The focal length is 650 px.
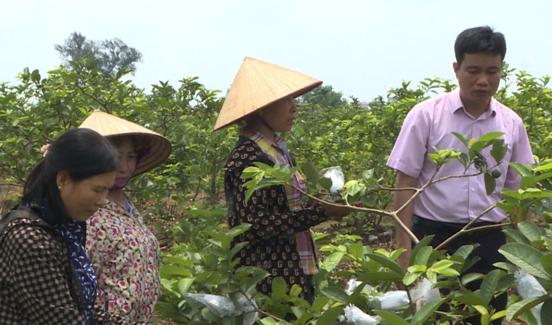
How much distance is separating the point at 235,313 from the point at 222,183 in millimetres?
2933

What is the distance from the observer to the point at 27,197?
1613 millimetres

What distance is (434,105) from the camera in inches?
91.4

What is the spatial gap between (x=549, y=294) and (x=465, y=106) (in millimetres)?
1250

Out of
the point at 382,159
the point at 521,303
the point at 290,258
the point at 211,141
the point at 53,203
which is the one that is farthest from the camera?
the point at 382,159

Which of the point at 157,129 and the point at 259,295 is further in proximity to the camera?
the point at 157,129

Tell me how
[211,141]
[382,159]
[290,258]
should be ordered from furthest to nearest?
1. [382,159]
2. [211,141]
3. [290,258]

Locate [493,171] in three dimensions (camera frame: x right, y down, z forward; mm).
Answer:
(561, 24, 1672)

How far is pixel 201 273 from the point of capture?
5.46 ft

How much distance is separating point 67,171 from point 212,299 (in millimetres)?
479

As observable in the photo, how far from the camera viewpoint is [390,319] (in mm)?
1212

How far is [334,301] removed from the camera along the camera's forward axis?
1.62 metres

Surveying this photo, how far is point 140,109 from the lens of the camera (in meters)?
4.07

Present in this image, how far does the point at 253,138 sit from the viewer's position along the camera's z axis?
218 cm

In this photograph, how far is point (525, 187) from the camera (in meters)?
1.34

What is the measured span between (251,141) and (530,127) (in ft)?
10.6

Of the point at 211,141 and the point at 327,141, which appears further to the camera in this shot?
the point at 327,141

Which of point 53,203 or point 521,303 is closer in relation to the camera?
point 521,303

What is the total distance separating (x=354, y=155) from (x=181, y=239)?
2924 millimetres

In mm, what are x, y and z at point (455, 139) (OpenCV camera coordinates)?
(621, -81, 2249)

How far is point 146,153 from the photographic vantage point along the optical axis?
8.04ft

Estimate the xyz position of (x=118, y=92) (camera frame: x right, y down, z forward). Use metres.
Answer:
(-1.06, -0.47, 4.42)

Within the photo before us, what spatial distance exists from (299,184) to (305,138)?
3227 mm
